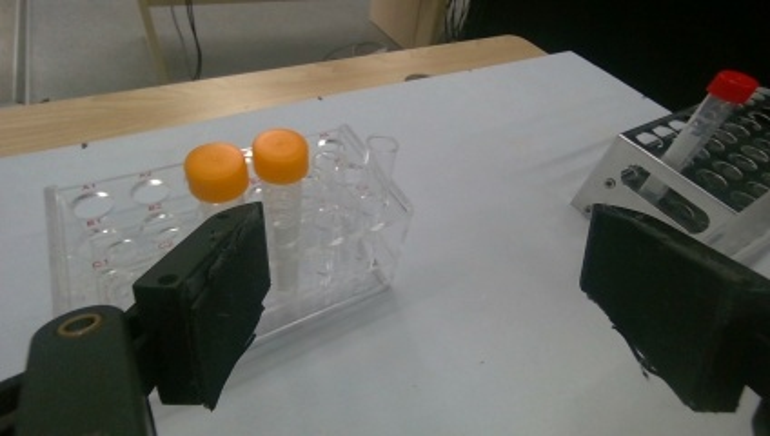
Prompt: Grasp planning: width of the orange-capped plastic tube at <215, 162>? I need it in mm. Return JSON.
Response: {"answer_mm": 20}

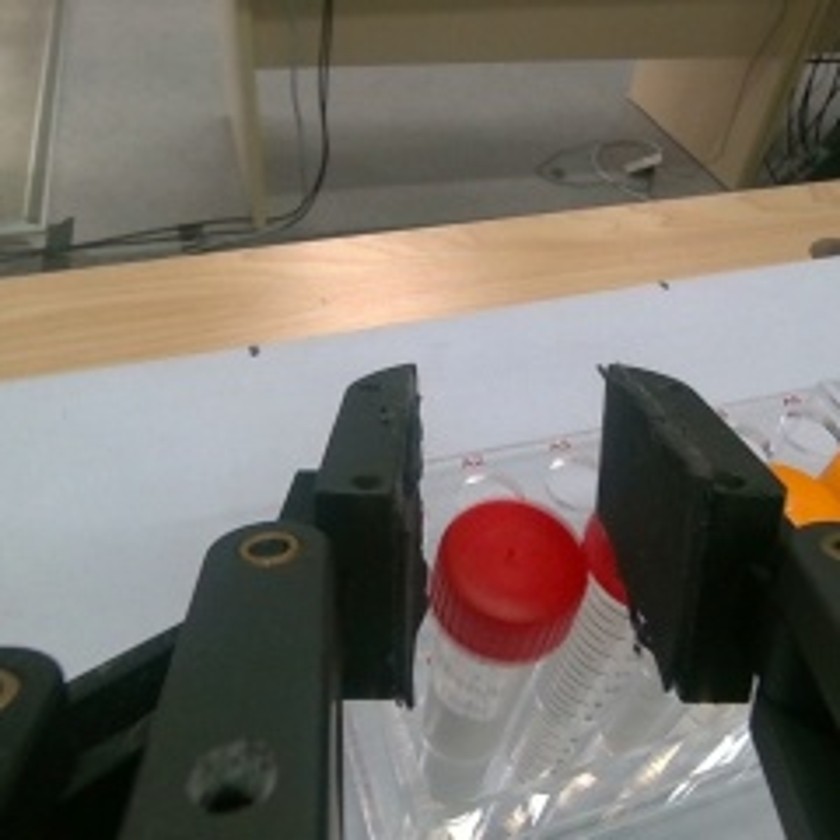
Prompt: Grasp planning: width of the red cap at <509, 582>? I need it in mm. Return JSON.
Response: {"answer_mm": 17}

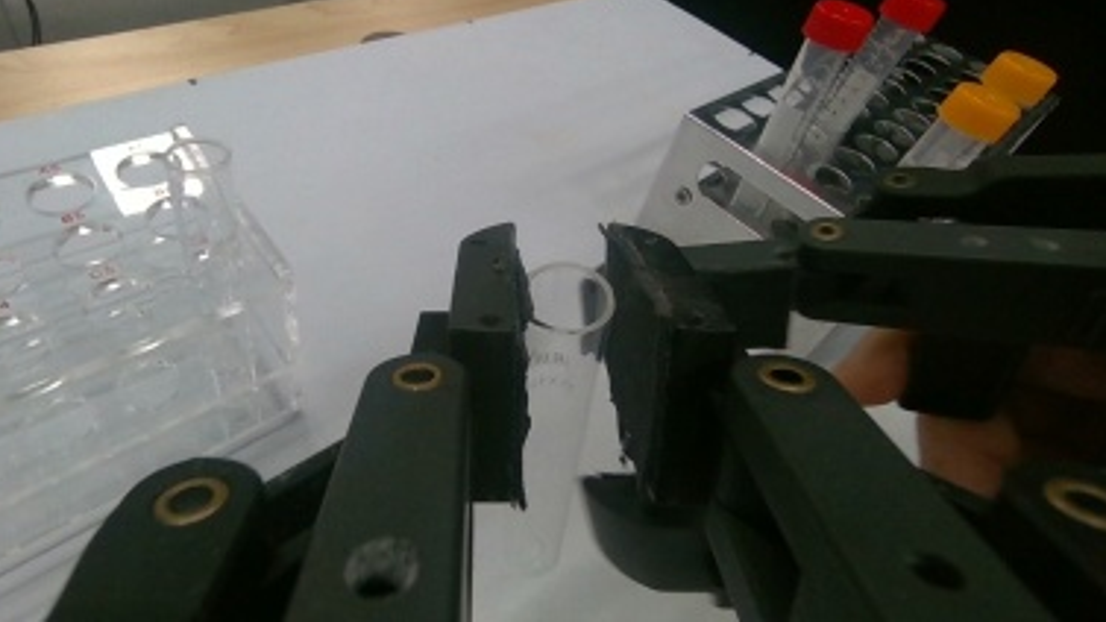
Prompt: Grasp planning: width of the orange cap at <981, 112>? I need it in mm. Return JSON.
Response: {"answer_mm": 19}

